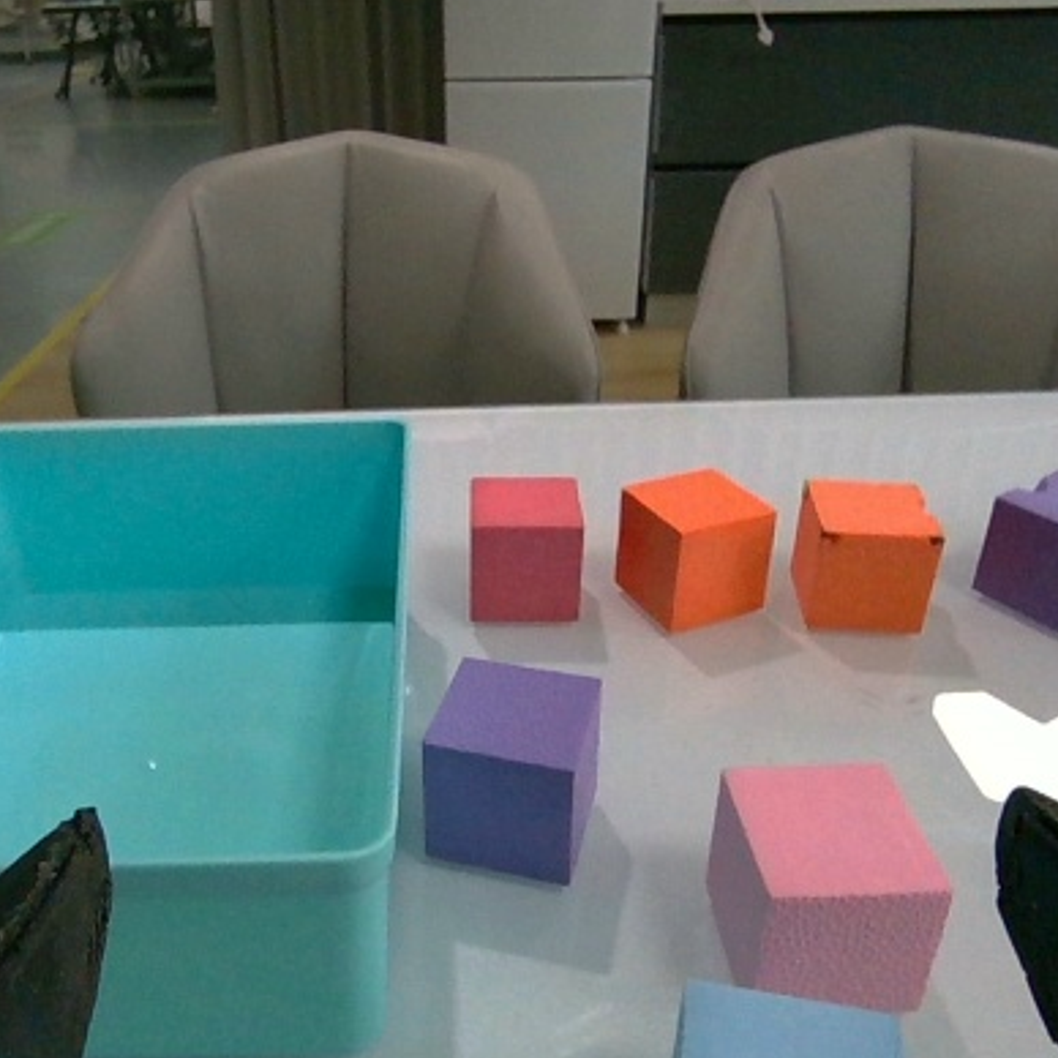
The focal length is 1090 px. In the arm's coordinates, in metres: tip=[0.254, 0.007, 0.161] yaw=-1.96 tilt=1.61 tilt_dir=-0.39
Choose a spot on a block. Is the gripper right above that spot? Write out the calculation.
Block: pixel (827, 890)
Going straight down, the gripper lands: below the picture
Offset right in the picture: about 0.121 m
Offset up in the picture: about 0.171 m
Picture right, in the arm's axes = (cos(yaw), sin(yaw)) = (cos(-1.96), sin(-1.96)) = (-0.379, -0.925)
Picture up, in the arm's axes = (-sin(yaw), cos(yaw)) = (0.925, -0.379)
Move = offset right * picture right + offset up * picture up = 0.121 * (-0.379, -0.925) + 0.171 * (0.925, -0.379) = (0.112, -0.177) m
New position = tip + move = (0.254, 0.007) + (0.112, -0.177) = (0.366, -0.170) m
Distance to move = sqrt(0.112^2 + (-0.177)^2) = 0.209 m
Lined up (within 0.02 m)? 0.209 >= 0.02, so no
